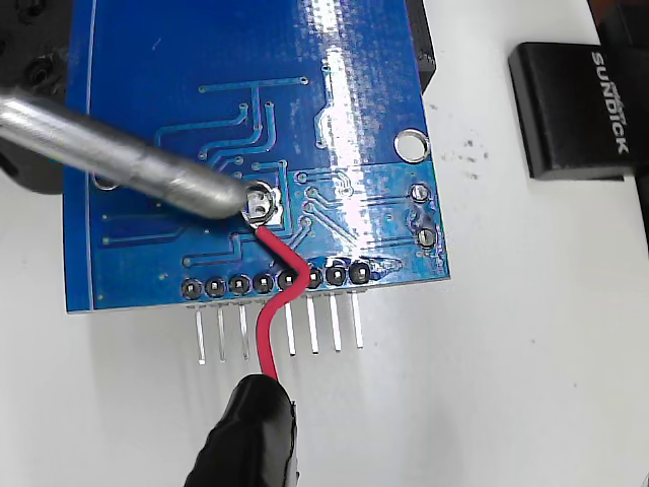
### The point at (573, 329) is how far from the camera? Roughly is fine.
Roughly 0.24 m

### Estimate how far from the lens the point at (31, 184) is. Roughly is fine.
Roughly 0.22 m

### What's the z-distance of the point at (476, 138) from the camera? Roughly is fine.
Roughly 0.25 m

